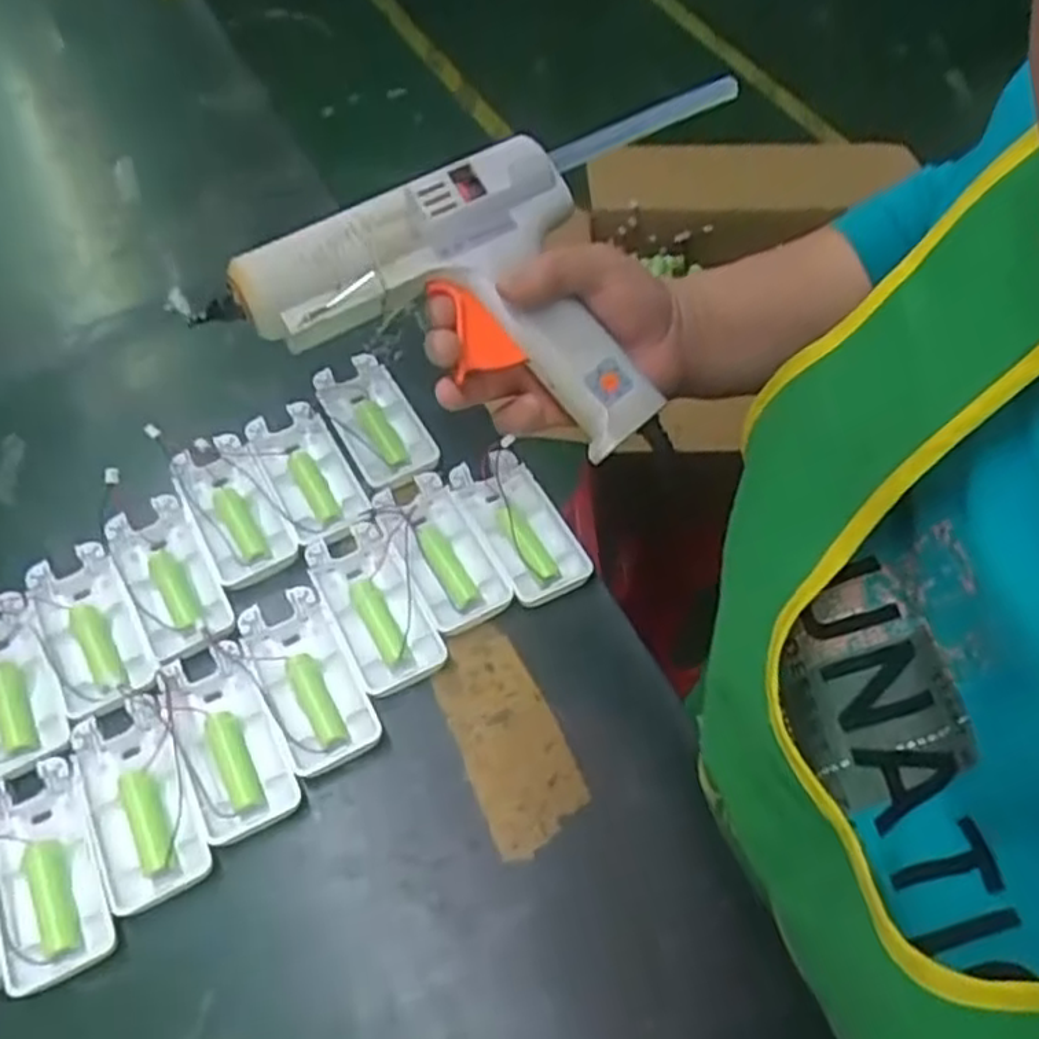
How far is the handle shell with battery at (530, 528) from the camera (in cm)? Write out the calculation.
Opposite edges: (464, 463), (552, 600)
Physical size: about 9.1 cm
Size in the image = sqrt((552 - 464)^2 + (600 - 463)^2) = 163 px
Focal length: about 870 px
Distance = focal length * physical size / size in the image = 870 * 9.1 / 163 = 48.6 cm
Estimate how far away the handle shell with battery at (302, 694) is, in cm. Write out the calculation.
Opposite edges: (255, 604), (331, 770)
Physical size: about 9.2 cm
Size in the image = sqrt((331 - 255)^2 + (770 - 604)^2) = 183 px
Distance = focal length * physical size / size in the image = 870 * 9.2 / 183 = 43.7 cm
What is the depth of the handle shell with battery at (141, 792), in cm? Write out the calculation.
Opposite edges: (125, 701), (174, 896)
Physical size: about 9.4 cm
Size in the image = sqrt((174 - 125)^2 + (896 - 701)^2) = 201 px
Distance = focal length * physical size / size in the image = 870 * 9.4 / 201 = 40.7 cm
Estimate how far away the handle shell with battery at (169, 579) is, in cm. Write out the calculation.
Opposite edges: (121, 514), (184, 658)
Physical size: about 8.5 cm
Size in the image = sqrt((184 - 121)^2 + (658 - 514)^2) = 157 px
Distance = focal length * physical size / size in the image = 870 * 8.5 / 157 = 47.1 cm
